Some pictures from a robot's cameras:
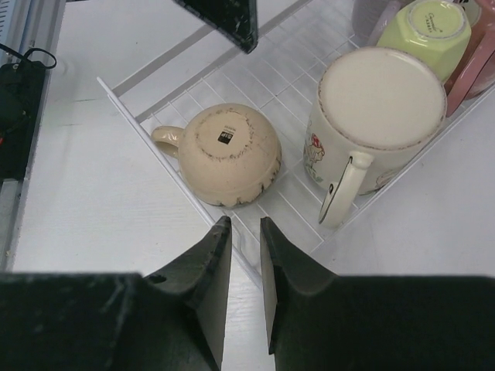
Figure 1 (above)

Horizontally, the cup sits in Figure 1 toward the right.
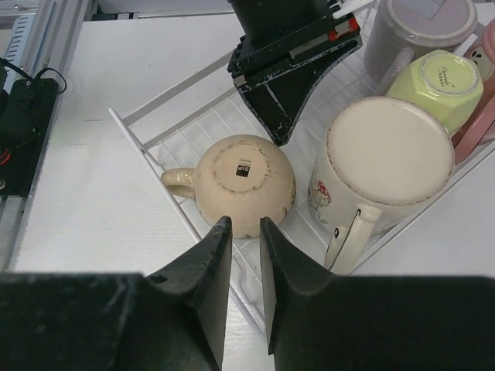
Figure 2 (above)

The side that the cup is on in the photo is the right.
